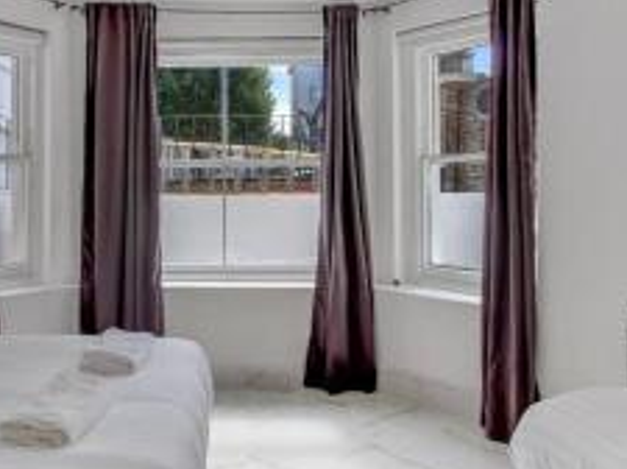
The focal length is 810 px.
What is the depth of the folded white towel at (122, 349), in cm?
273.6
